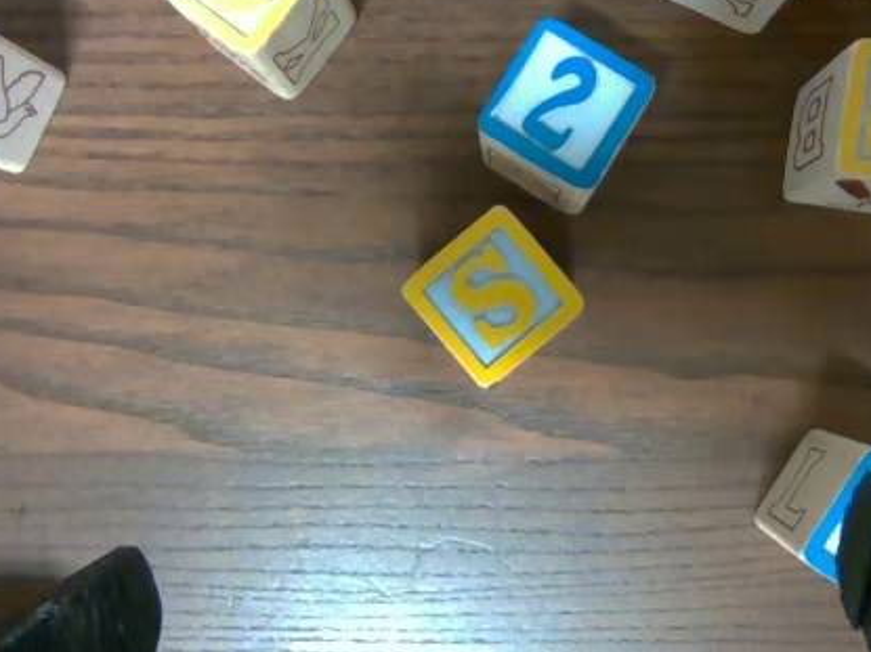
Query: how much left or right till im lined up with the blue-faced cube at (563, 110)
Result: 0.7 in right
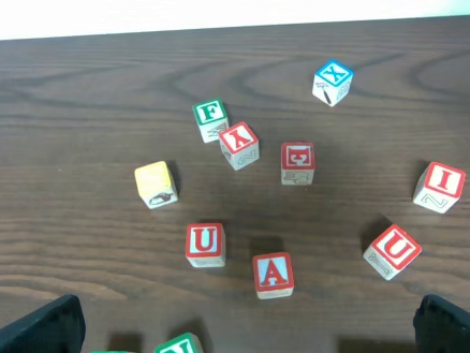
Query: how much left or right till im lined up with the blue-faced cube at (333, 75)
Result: 3.7 in right
